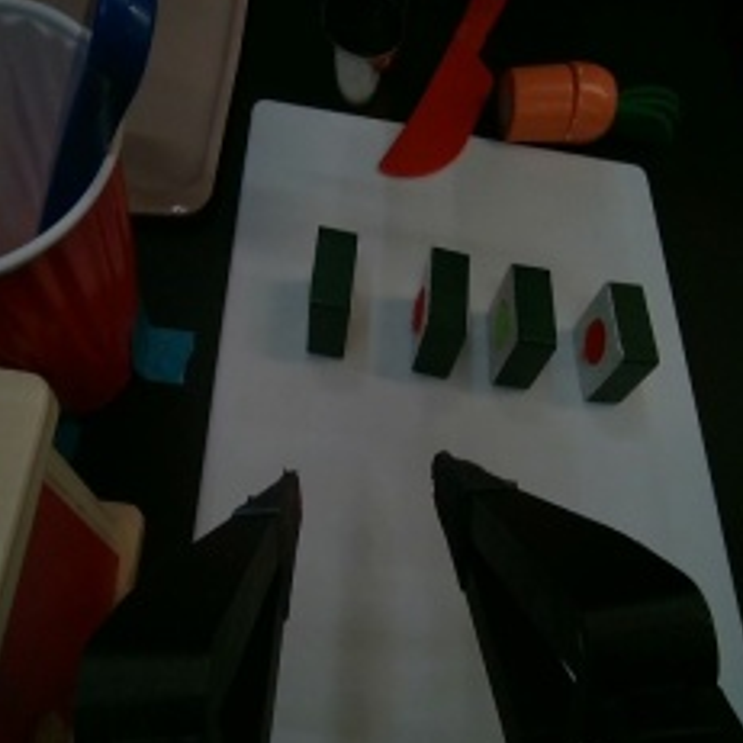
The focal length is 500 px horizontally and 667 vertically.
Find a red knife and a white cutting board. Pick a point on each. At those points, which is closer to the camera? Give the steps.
Red knife: at (448, 114), depth ≈ 31.5 cm
White cutting board: at (384, 699), depth ≈ 20.6 cm
Depths: 20.6 < 31.5
Closer to the camera: white cutting board
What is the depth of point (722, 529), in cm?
24.9
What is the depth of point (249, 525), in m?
0.108
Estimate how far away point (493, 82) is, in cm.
33.3
